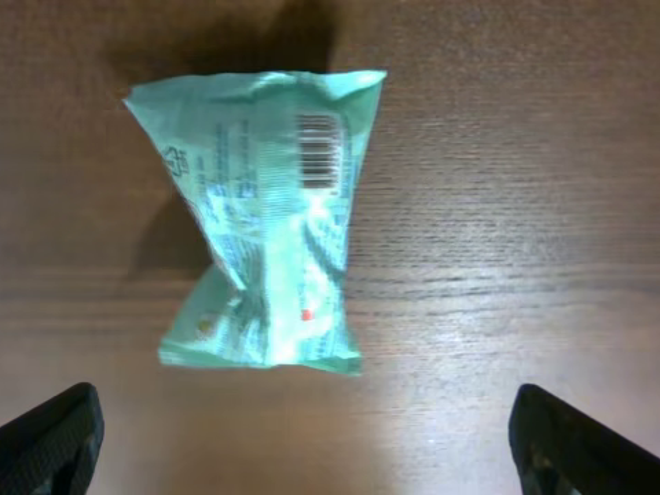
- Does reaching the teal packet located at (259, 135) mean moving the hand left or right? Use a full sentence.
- Aligning the TCP with the teal packet located at (259, 135) requires a shift to the left.
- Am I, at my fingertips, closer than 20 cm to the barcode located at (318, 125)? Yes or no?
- Yes
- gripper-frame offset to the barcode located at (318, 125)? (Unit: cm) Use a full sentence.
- The hand-frame displacement from the fingertips to the barcode located at (318, 125) is 0.5 cm right, 5.0 cm up and 5.7 cm forward.
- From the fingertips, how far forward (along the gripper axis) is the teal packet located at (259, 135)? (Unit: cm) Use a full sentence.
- The fingertips would draw level with the teal packet located at (259, 135) after a forward move of 5.4 cm.
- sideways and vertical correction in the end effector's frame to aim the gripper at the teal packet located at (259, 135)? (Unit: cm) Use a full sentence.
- The in-plane displacement from the gripper axis to the teal packet located at (259, 135) amounts to 1.2 cm left and 4.7 cm up.
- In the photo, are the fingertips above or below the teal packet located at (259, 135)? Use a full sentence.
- The fingertips appear below the teal packet located at (259, 135) in the photo.
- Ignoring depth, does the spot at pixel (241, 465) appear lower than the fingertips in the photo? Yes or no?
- Yes.
